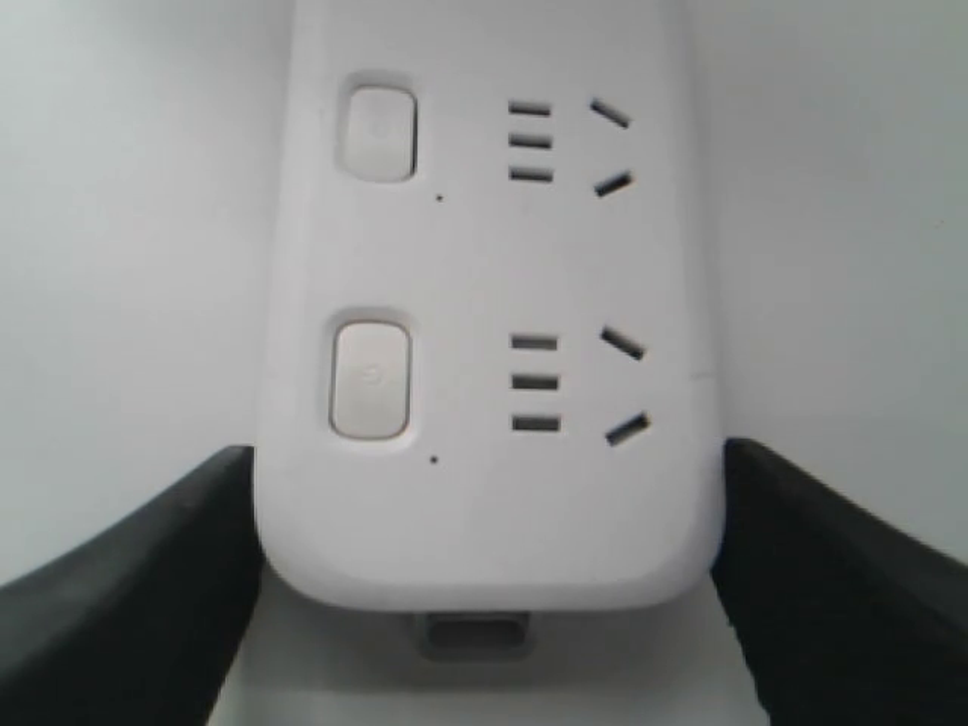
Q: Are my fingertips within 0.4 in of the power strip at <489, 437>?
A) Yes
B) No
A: B
